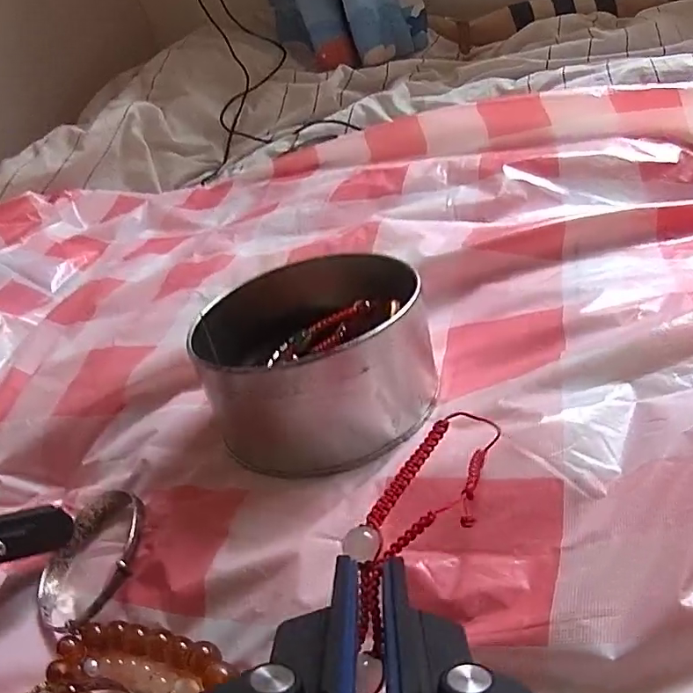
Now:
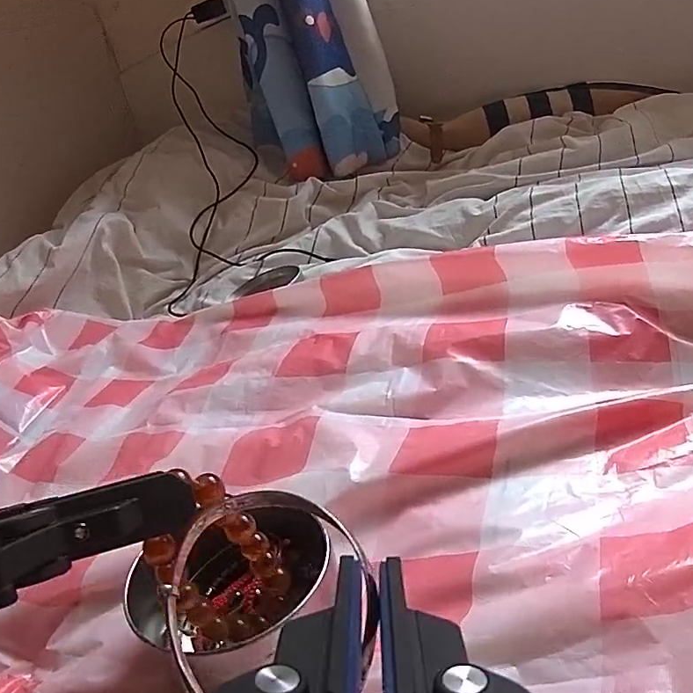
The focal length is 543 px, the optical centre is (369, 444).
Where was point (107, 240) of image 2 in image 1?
[137, 125]
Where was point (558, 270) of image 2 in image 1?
[601, 114]
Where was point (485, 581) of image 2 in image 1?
[576, 323]
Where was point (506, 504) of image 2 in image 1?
[582, 273]
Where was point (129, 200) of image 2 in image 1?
[157, 91]
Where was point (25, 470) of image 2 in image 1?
[60, 316]
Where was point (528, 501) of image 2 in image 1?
[603, 272]
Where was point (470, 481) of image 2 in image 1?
[542, 262]
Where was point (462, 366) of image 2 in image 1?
[519, 181]
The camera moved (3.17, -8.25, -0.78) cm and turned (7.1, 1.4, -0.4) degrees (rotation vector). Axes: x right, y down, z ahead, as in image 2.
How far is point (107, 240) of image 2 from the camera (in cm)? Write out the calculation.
In image 1: (137, 125)
Lens distortion: too large to triangulate
Depth by eye: about 66.1 cm
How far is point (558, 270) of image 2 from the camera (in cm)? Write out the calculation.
In image 1: (601, 114)
Lens distortion: too large to triangulate
Depth by eye: about 37.8 cm
